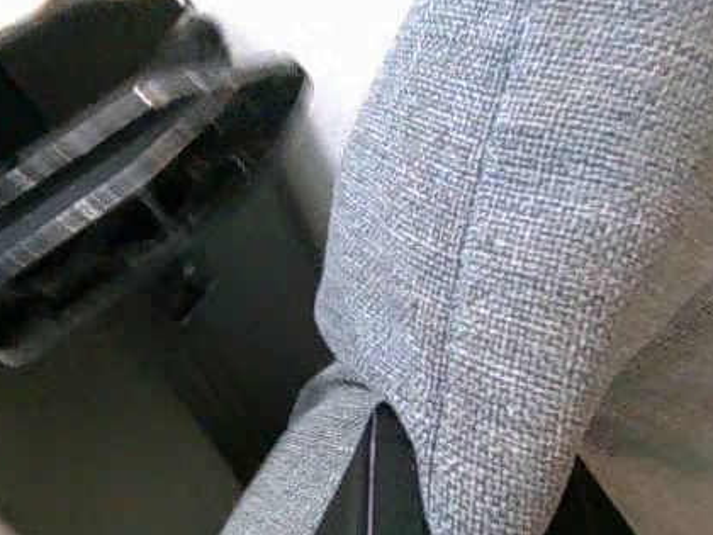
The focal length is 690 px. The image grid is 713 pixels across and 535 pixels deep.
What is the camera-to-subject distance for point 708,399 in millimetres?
117

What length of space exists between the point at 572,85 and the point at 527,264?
1.8 centimetres

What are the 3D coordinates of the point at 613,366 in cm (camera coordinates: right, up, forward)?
(2.6, -1.0, 6.8)

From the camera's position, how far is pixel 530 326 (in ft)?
0.21

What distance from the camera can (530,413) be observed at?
0.06 m

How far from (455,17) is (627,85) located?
0.02 meters

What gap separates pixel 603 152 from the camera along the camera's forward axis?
0.07 meters

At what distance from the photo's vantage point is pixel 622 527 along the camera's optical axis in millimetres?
69

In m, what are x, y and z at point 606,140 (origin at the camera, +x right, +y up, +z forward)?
(0.024, 0.012, 0.066)

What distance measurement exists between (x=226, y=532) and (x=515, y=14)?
0.10 metres

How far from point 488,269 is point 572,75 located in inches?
0.82

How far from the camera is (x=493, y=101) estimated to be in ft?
0.23

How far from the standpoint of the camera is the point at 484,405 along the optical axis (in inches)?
2.59

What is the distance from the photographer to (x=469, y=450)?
2.60 inches

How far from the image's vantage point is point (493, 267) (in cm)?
6.7

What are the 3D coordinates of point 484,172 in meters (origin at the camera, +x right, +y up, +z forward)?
(0.013, 0.010, 0.070)

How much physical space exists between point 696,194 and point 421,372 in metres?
0.03
